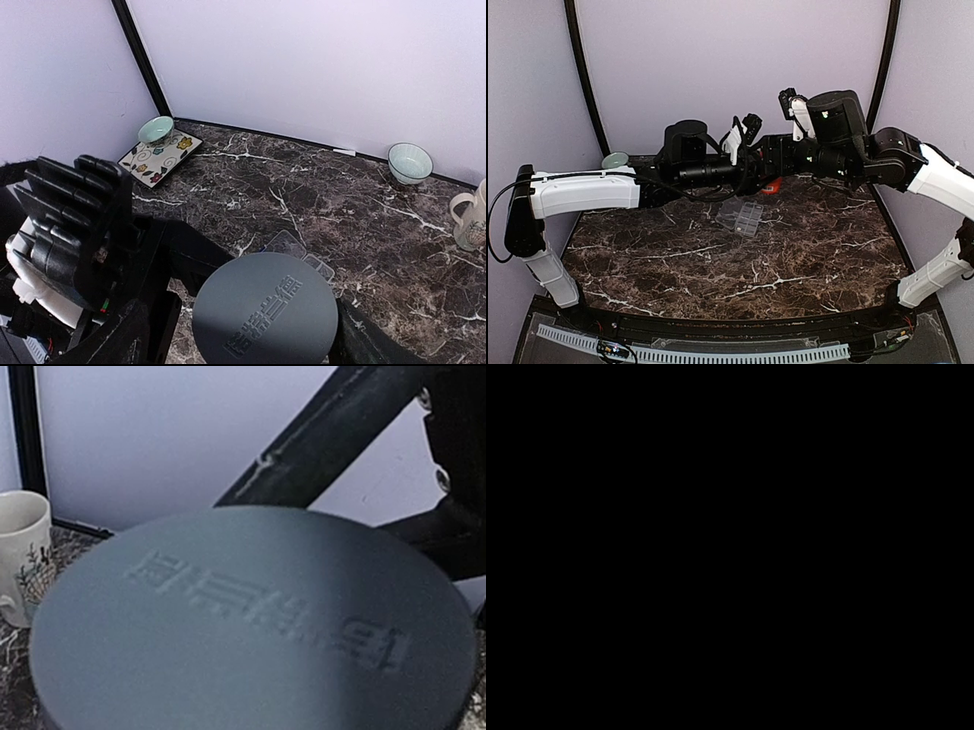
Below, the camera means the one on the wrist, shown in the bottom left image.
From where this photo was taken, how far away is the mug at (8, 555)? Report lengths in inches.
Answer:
Depth: 18.7 in.
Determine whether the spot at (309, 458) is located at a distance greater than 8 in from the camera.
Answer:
no
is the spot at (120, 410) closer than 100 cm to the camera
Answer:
yes
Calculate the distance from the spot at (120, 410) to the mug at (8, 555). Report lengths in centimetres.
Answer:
Approximately 28.9 cm.
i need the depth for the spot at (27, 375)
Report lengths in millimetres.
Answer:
Estimated at 674 mm.
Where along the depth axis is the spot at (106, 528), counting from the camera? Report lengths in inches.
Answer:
Roughly 31.3 in.
